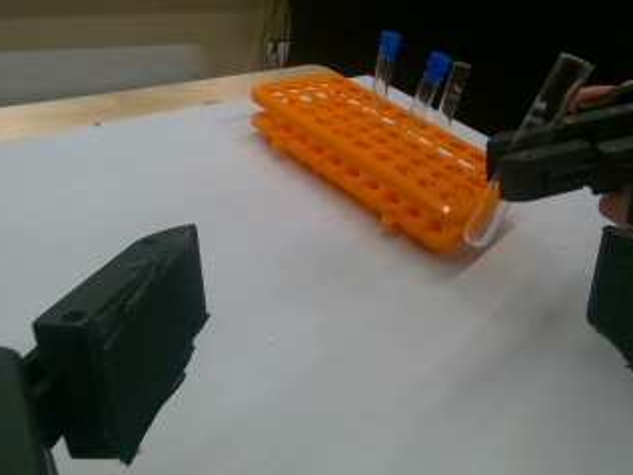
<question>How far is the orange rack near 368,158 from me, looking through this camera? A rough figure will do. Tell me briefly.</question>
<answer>Maybe 0.35 m.</answer>
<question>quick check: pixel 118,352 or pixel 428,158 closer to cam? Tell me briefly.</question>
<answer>Pixel 118,352, I think.</answer>
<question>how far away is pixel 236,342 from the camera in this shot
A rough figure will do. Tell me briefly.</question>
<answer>Pixel 236,342 sits about 0.25 m away.</answer>
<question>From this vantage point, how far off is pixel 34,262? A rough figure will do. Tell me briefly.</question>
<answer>The depth is 0.28 m.</answer>
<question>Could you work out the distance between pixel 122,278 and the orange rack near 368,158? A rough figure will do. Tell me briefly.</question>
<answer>Roughly 0.29 m.</answer>
